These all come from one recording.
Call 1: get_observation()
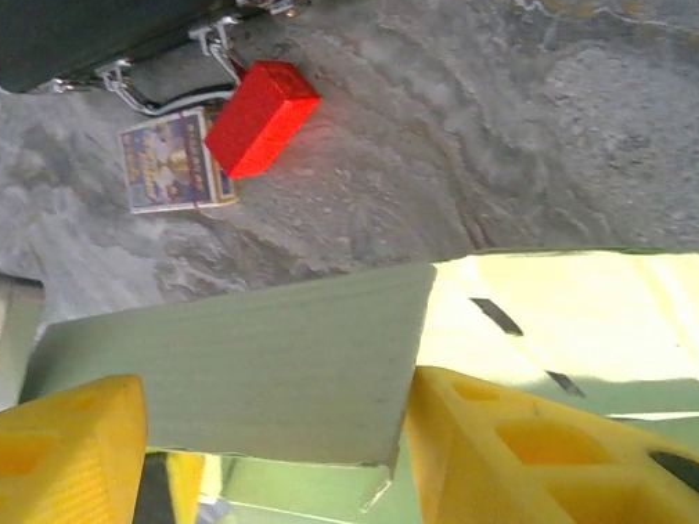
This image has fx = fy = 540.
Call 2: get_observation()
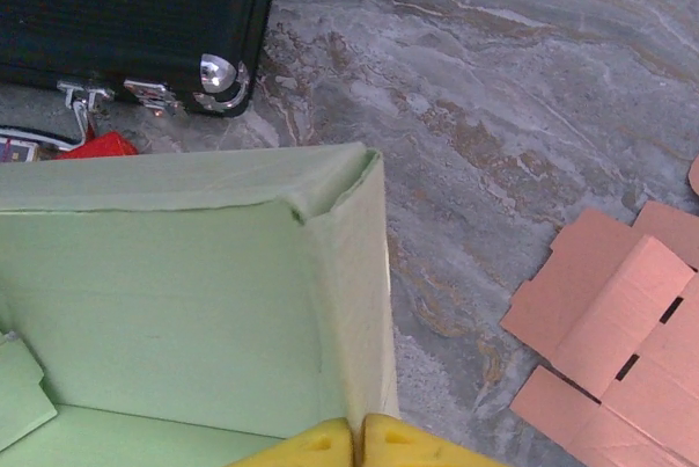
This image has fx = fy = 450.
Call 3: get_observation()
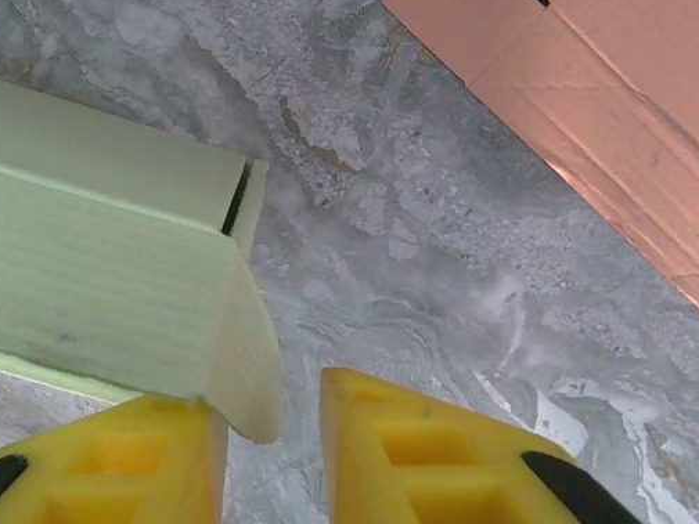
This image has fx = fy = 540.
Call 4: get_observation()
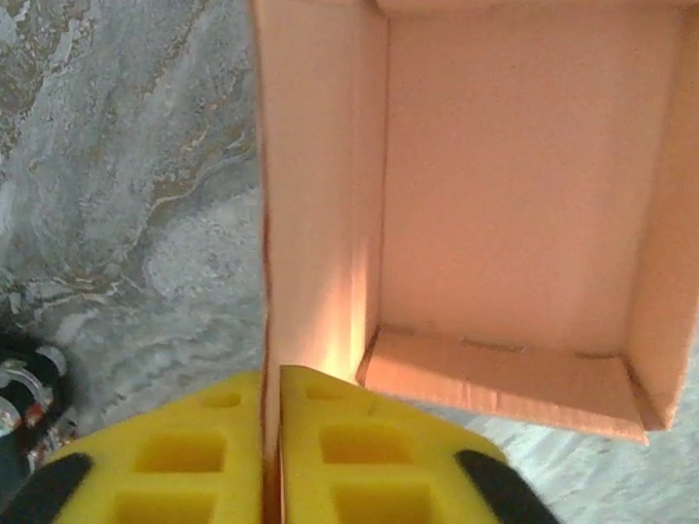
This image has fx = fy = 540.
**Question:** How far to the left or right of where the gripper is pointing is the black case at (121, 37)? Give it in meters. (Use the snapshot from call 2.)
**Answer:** 0.132 m left

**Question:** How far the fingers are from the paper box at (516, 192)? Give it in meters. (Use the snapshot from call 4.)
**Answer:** 0.154 m

